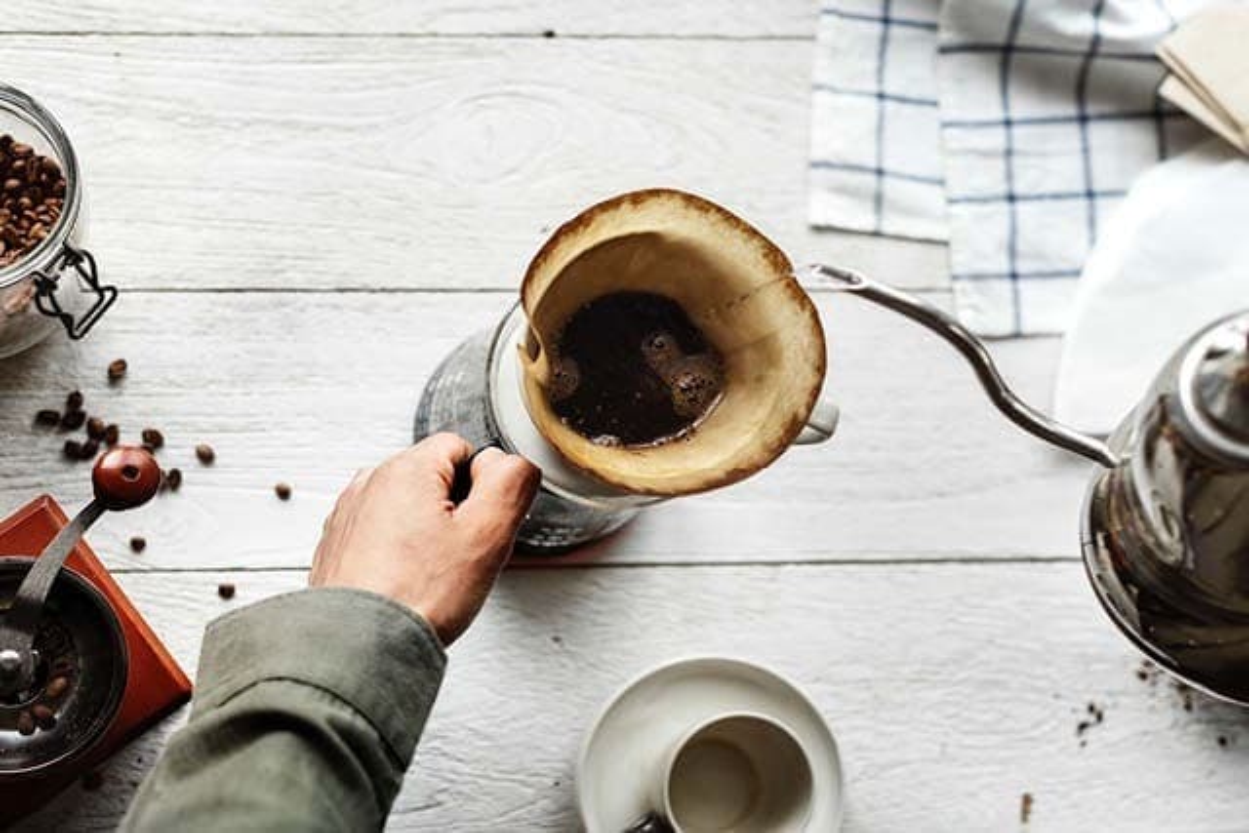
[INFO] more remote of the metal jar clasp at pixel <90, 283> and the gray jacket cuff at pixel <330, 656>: the metal jar clasp
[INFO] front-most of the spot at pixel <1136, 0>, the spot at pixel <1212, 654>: the spot at pixel <1212, 654>
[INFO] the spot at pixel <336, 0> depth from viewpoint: 127 centimetres
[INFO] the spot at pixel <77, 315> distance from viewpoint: 122 centimetres
